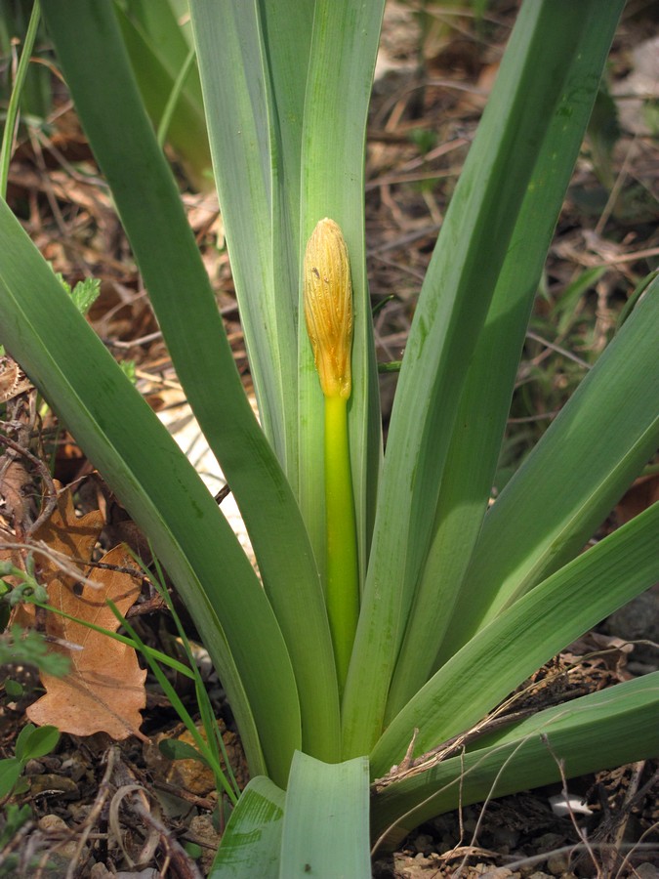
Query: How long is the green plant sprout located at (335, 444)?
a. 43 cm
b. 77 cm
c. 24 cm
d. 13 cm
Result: d.
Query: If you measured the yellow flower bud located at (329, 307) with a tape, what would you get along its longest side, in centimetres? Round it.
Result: 5 cm.
